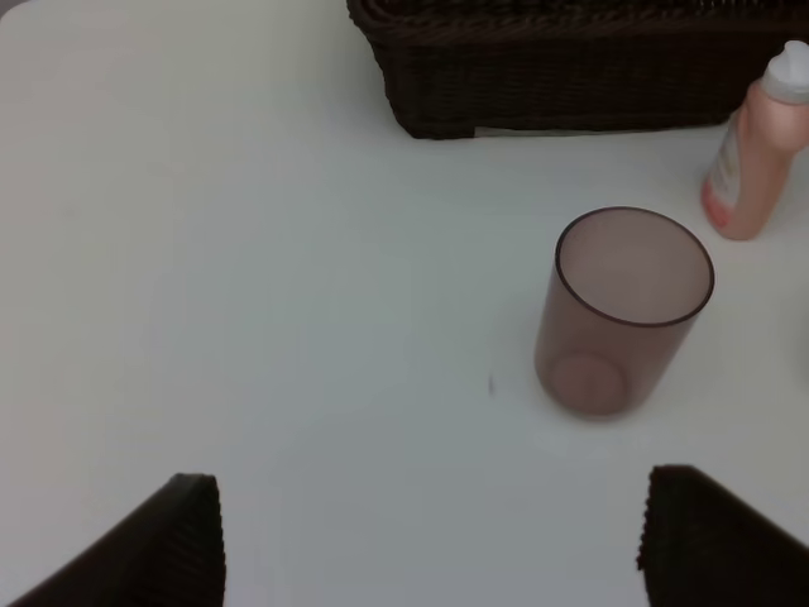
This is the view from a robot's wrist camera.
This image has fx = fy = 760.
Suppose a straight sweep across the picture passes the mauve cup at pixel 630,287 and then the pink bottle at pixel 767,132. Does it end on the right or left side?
right
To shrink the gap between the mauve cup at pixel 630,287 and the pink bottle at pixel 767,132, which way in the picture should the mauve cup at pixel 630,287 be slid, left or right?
right
